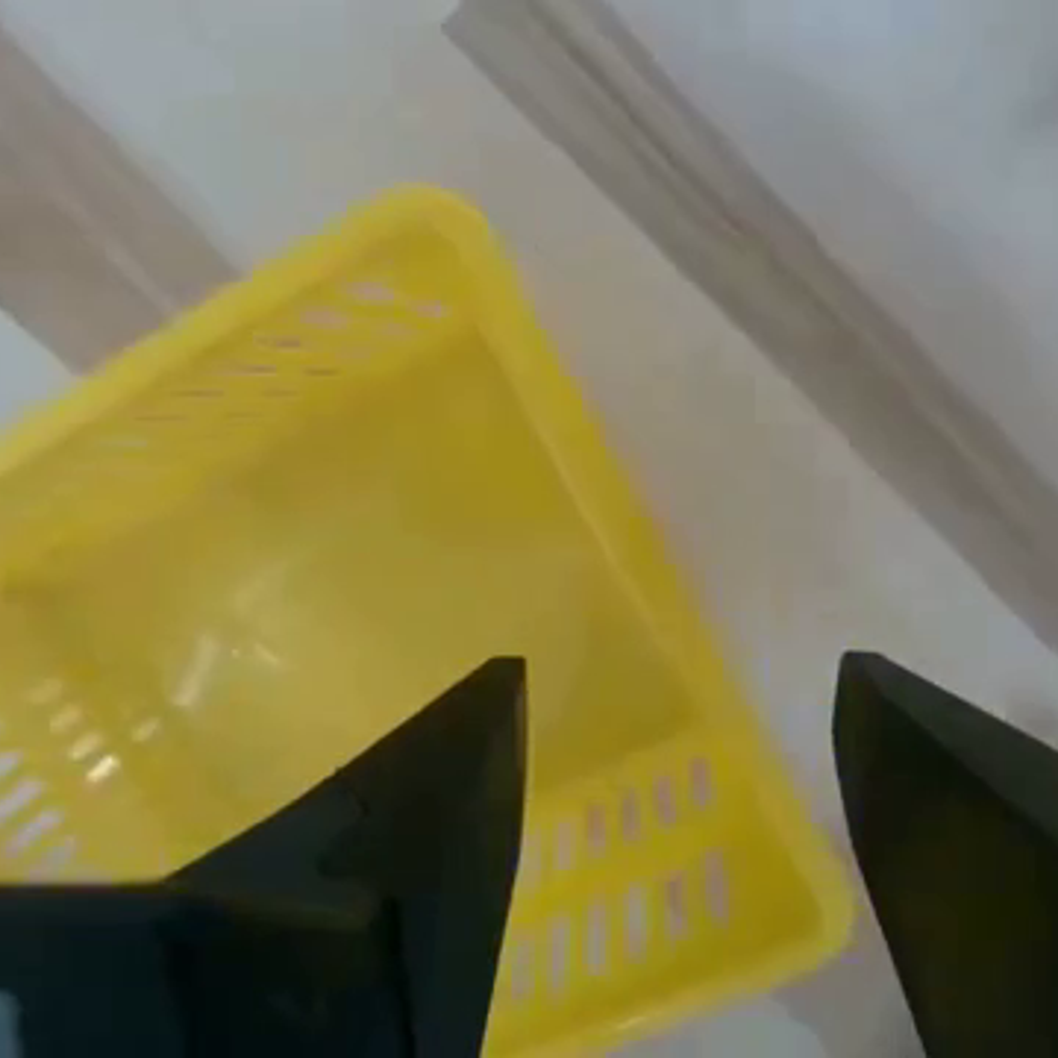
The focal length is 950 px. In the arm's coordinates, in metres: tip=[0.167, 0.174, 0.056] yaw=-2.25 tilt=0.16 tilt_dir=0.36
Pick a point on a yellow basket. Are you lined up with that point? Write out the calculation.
Yellow basket: at (83, 656)
Where the gripper would land: (706, 526)
Gap right in the image: about -0.128 m
Gap up in the image: about -0.031 m
Image right, in the arm's axes = (cos(yaw), sin(yaw)) = (cos(-2.25), sin(-2.25)) = (-0.628, -0.778)
Image up, in the arm's axes = (-sin(yaw), cos(yaw)) = (0.778, -0.628)
Move = gap right * image right + gap up * image up = -0.128 * (-0.628, -0.778) + (-0.031) * (0.778, -0.628) = (0.056, 0.119) m
Goal = tip + move = (0.167, 0.174) + (0.056, 0.119) = (0.223, 0.293) m
Distance to move = sqrt(0.056^2 + 0.119^2) = 0.132 m
Lined up (within 0.02 m)? 0.132 >= 0.02, so no
